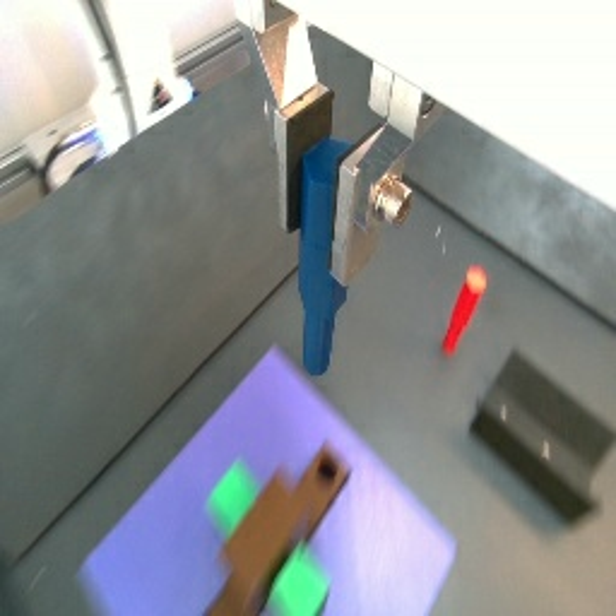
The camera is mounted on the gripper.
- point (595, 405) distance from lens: 45.0 centimeters.
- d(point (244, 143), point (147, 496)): 33.4 centimeters.
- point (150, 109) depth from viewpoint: 53.8 centimeters.
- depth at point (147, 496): 34.5 centimeters.
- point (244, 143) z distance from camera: 49.1 centimeters.
